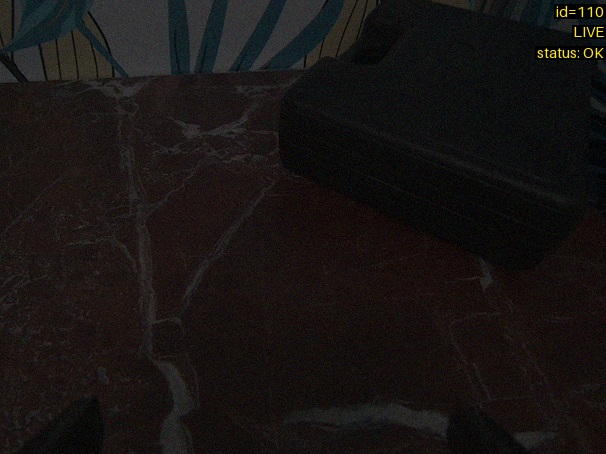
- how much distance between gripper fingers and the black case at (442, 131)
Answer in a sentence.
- From the end effector fingertips to the black case at (442, 131) it is 7.6 in.
